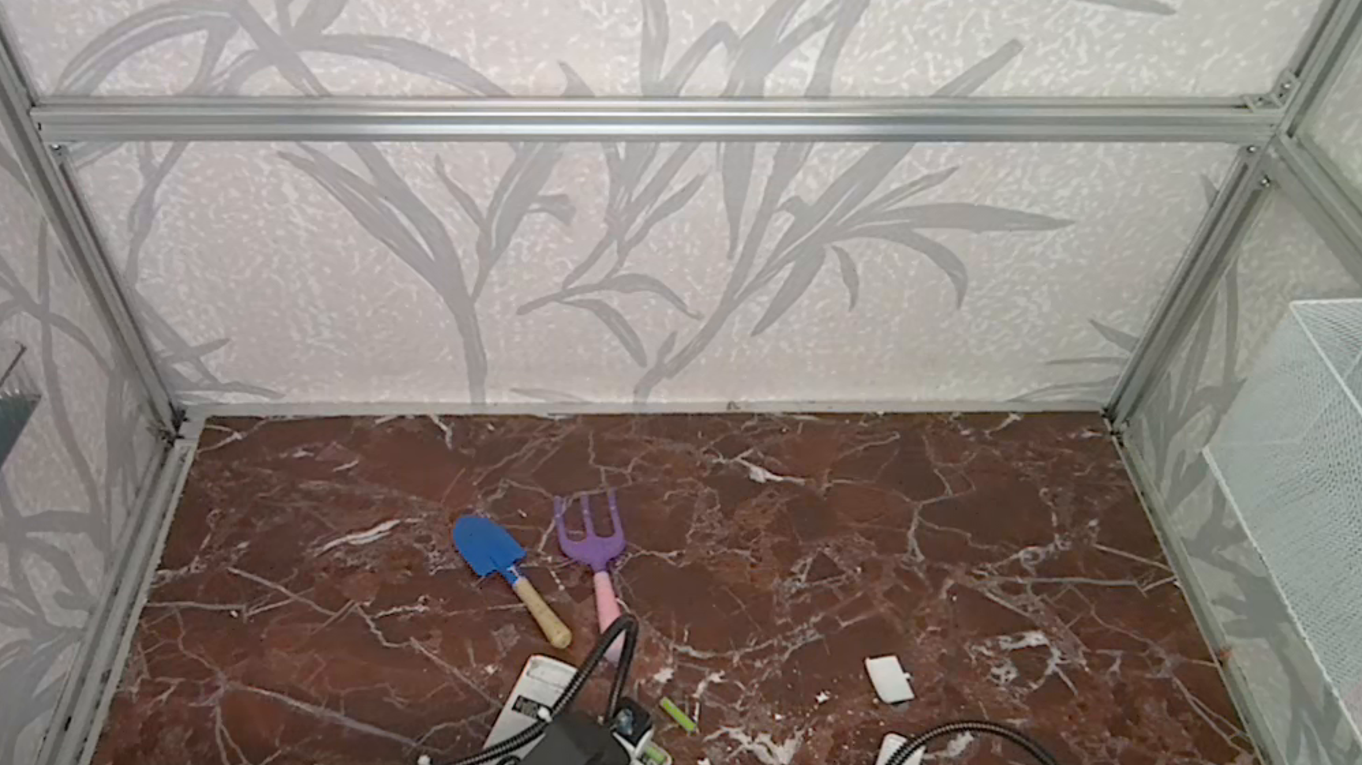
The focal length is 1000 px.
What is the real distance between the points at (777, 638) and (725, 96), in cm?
54.6
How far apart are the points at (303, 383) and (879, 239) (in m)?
0.716
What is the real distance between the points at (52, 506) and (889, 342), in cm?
96.4
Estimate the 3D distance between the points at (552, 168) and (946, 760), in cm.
70.9
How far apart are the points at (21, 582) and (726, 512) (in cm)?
74.1
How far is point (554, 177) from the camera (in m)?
1.048
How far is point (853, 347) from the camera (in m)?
1.238
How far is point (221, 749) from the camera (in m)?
0.962
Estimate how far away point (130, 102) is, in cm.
96.5
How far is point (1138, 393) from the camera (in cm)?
124.0
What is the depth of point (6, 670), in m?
0.971
